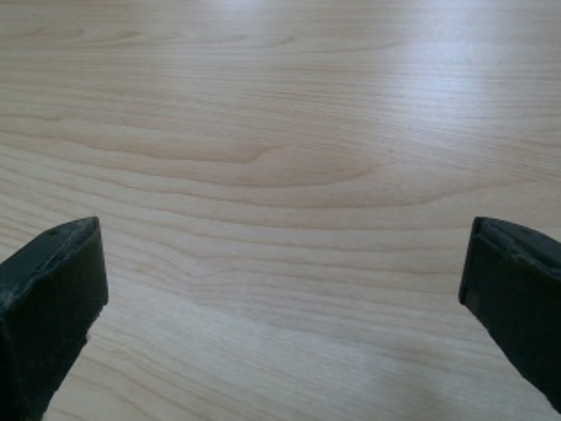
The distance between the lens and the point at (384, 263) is 15 cm.
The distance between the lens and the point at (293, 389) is 12 cm.
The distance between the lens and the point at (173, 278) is 15 cm.
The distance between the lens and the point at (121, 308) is 14 cm.
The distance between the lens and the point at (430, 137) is 18 cm.
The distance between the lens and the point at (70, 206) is 18 cm.
